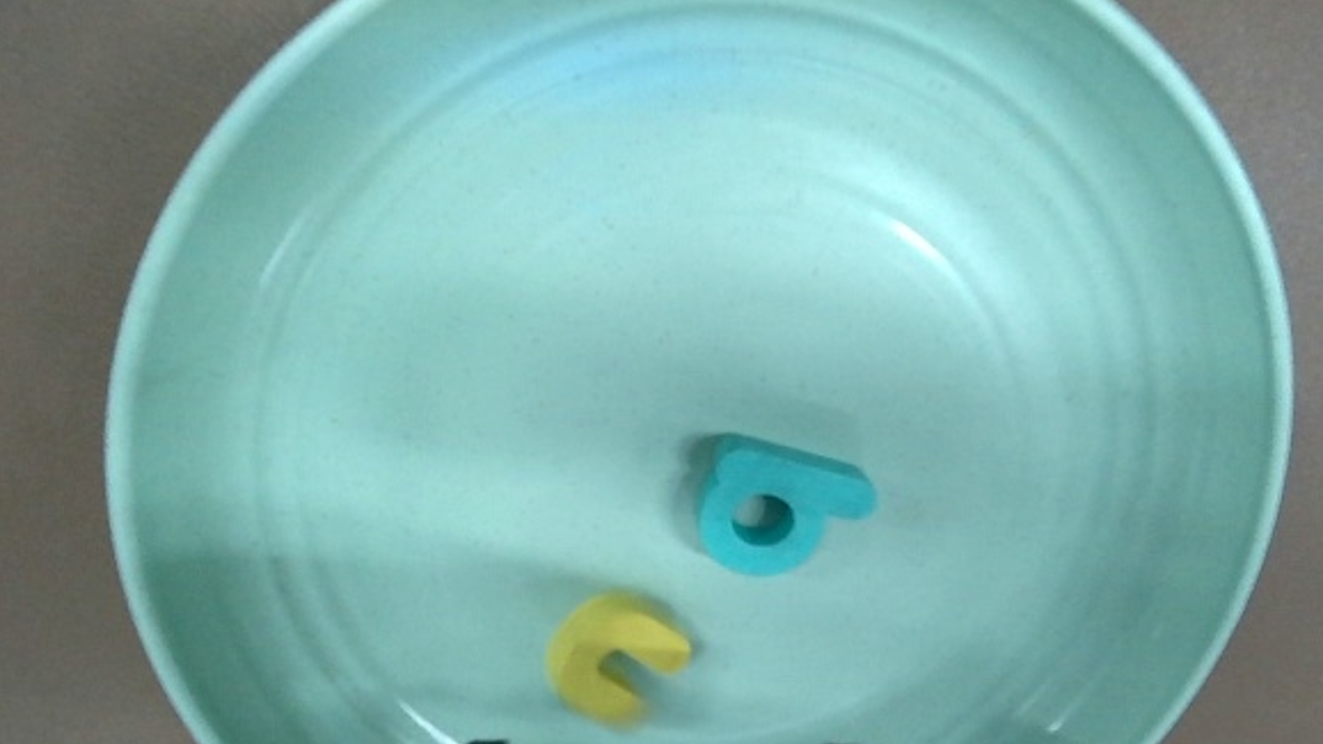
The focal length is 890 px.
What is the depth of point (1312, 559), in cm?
20.3
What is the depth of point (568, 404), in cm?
15.8
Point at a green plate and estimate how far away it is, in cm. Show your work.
Location: (449, 259)
Edge pixels: (106, 444), (1287, 444)
Apparent size = 1287 - 106 = 1181 px
True size: about 19.4 cm
Depth = focal length * true size / apparent size = 890 * 19.4 / 1181 = 14.6 cm
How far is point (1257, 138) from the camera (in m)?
0.165
